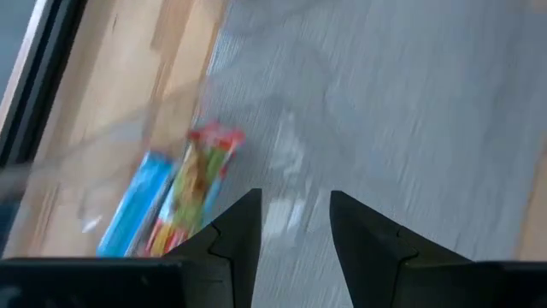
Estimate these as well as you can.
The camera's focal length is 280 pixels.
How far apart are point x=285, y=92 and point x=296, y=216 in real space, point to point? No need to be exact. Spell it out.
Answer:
twelve centimetres
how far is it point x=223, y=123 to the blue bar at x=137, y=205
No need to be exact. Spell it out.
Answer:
eleven centimetres
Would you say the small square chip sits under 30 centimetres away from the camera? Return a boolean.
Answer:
not found
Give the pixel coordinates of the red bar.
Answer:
x=192, y=188
